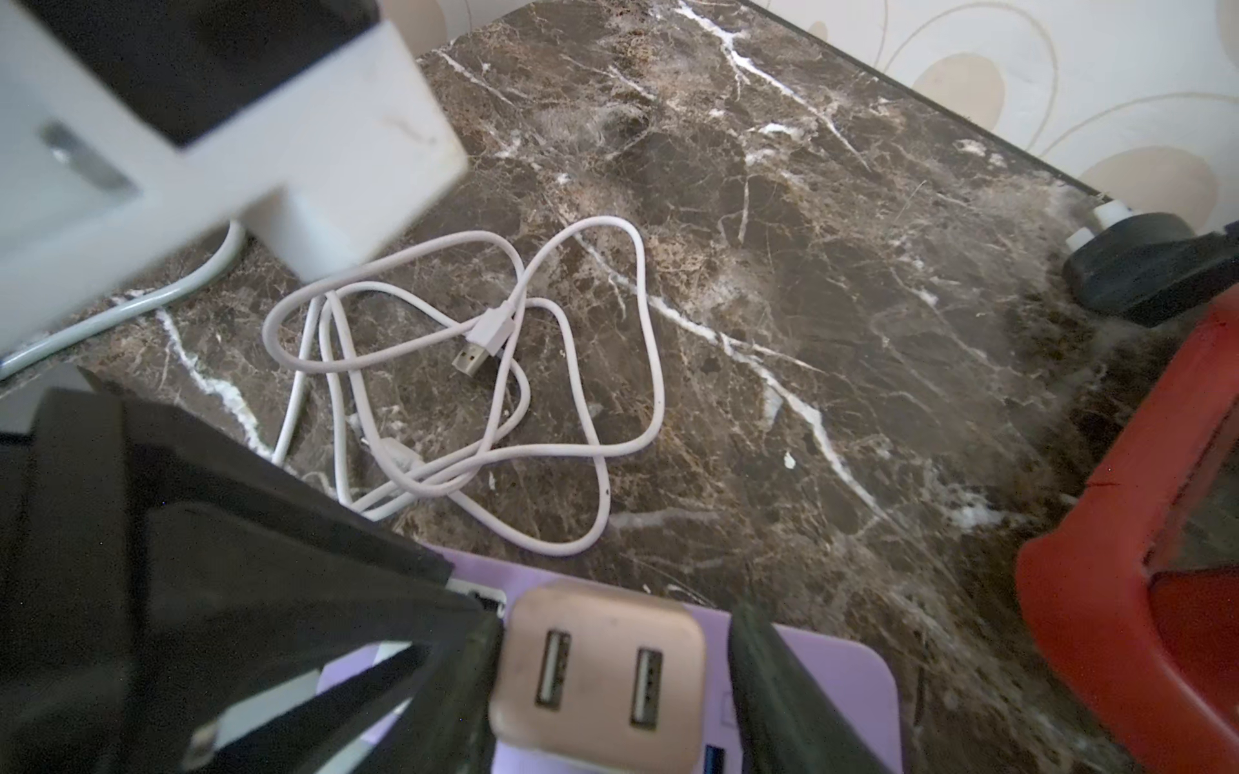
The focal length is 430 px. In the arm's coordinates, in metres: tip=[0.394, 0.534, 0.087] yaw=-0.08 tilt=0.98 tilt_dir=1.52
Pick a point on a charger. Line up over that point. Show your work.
Charger: pixel (597, 676)
Going straight down, the gripper lands at: (620, 630)
Gap right in the picture ≈ -0.003 m
Gap up in the picture ≈ -0.007 m
Picture right, in the arm's axes = (cos(yaw), sin(yaw)) = (cos(-0.08), sin(-0.08)) = (0.997, -0.080)
Picture up, in the arm's axes = (-sin(yaw), cos(yaw)) = (0.080, 0.997)
Move = gap right × picture right + gap up × picture up = -0.003 × (0.997, -0.080) + (-0.007) × (0.080, 0.997) = (-0.004, -0.007) m
Goal = tip + move = (0.394, 0.534) + (-0.004, -0.007) = (0.390, 0.527) m
Length of the move = √((-0.004)² + (-0.007)²) = 0.008 m
Already lined up (within 0.02 m)? 0.008 < 0.02, so yes
